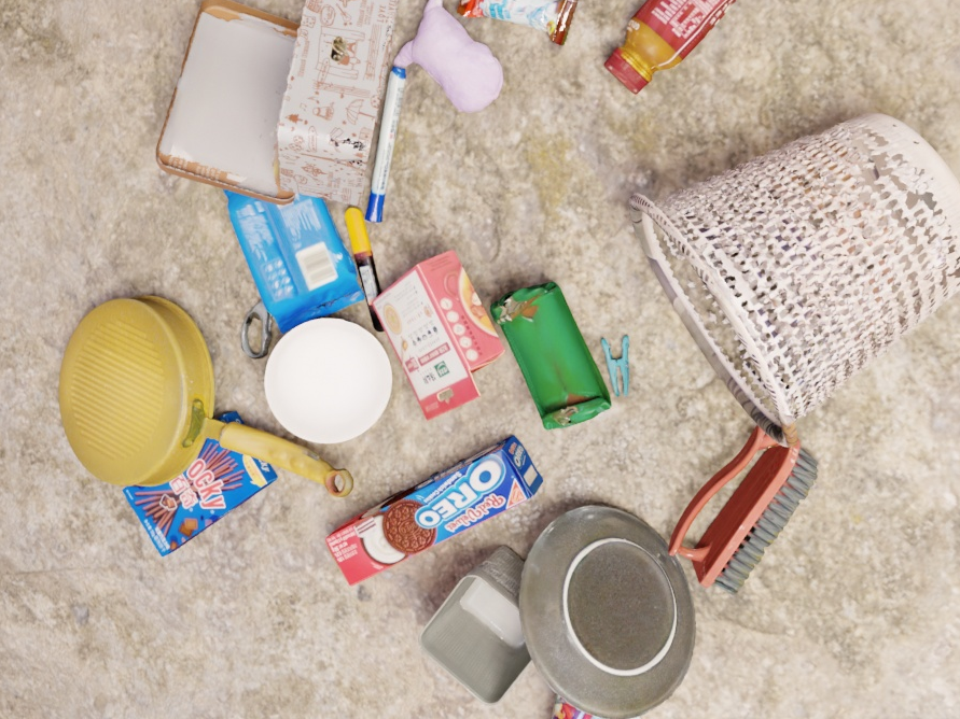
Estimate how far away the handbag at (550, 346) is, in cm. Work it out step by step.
Edge pixels: (519, 289), (583, 421)
Real span parallel to the image plane: about 12.8 cm
Span in the image = sqrt((583 - 519)^2 + (421 - 289)^2) = 147 px
Focal length: about 990 px
Depth = focal length * real span / span in the image = 990 * 12.8 / 147 = 86.2 cm
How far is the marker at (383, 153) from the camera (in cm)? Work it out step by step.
Edge pixels: (398, 67), (373, 222)
Real span parallel to the image plane: about 14.9 cm
Span in the image = sqrt((398 - 373)^2 + (222 - 67)^2) = 157 px
Depth = focal length * real span / span in the image = 990 * 14.9 / 157 = 94.0 cm
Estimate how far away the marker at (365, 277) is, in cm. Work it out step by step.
Edge pixels: (351, 206), (379, 332)
Real span parallel to the image plane: about 12.5 cm
Span in the image = sqrt((379 - 351)^2 + (332 - 206)^2) = 129 px
Depth = focal length * real span / span in the image = 990 * 12.5 / 129 = 95.9 cm
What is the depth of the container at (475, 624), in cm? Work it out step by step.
Edge pixels: (523, 560), (440, 665)
Real span parallel to the image plane: about 12.1 cm
Span in the image = sqrt((523 - 440)^2 + (665 - 560)^2) = 134 px
Depth = focal length * real span / span in the image = 990 * 12.1 / 134 = 89.4 cm
